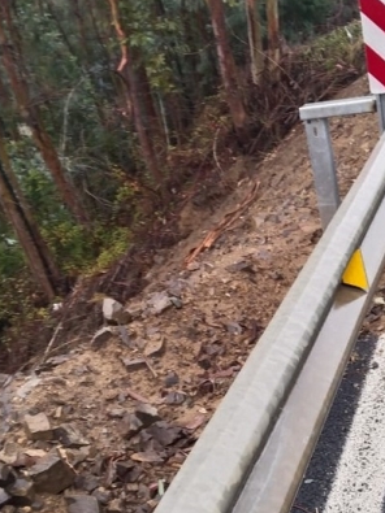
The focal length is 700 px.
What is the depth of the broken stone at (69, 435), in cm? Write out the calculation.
Opposite edges: (57, 425), (80, 447)
Physical size: about 12.8 cm
Size in pixels = sqrt((80 - 57)^2 + (447 - 425)^2) = 32 px
Depth = focal length * physical size / size in pixels = 700 * 12.8 / 32 = 280.0 cm
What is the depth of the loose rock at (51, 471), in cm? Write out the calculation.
Opposite edges: (34, 489), (71, 464)
Physical size: about 16.5 cm
Size in pixels = sqrt((71 - 34)^2 + (489 - 464)^2) = 45 px
Depth = focal length * physical size / size in pixels = 700 * 16.5 / 45 = 256.7 cm
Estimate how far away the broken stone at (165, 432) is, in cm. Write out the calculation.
Opposite edges: (152, 423), (175, 443)
Physical size: about 12.4 cm
Size in pixels = sqrt((175 - 152)^2 + (443 - 423)^2) = 30 px
Depth = focal length * physical size / size in pixels = 700 * 12.4 / 30 = 289.3 cm
